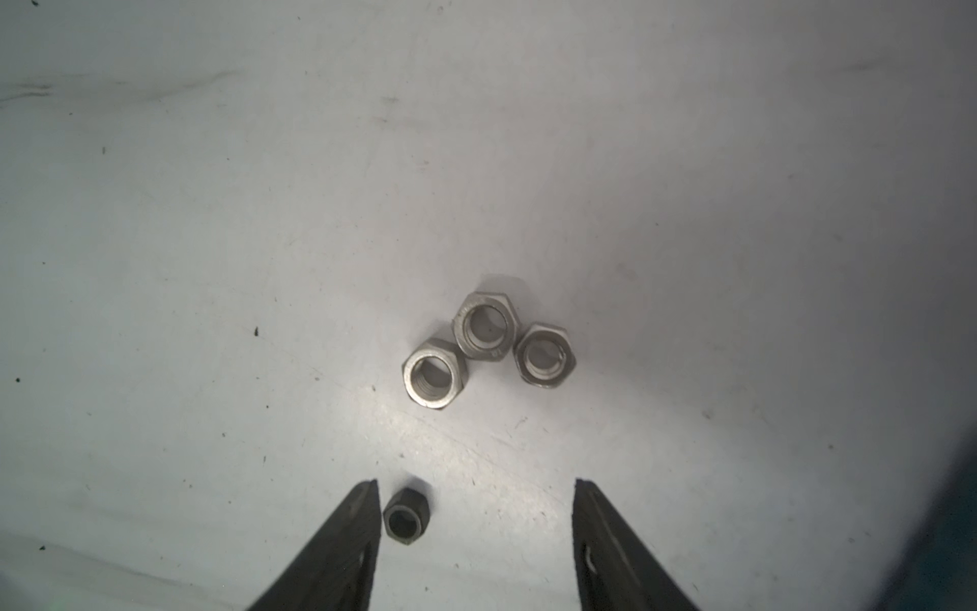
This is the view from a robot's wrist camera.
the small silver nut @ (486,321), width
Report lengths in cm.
roughly 2.5 cm
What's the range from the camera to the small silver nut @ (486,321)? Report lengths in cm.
roughly 13.8 cm
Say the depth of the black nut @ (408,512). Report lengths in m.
roughly 0.148 m
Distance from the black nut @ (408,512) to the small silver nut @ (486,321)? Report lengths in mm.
roughly 85 mm
